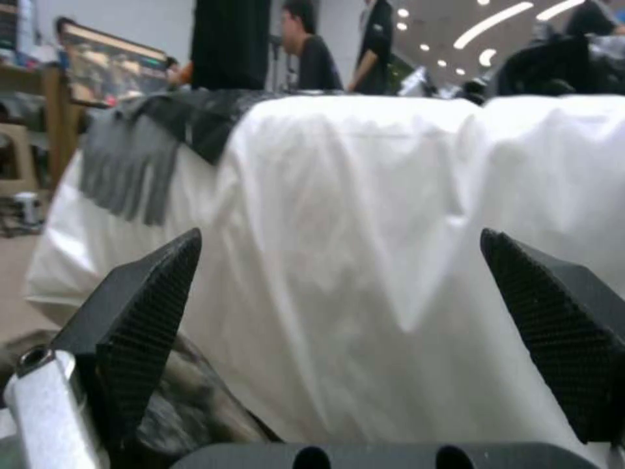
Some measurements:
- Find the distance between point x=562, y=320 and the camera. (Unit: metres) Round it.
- 0.08 m
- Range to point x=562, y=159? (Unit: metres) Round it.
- 0.21 m
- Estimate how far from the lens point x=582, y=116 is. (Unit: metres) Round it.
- 0.21 m
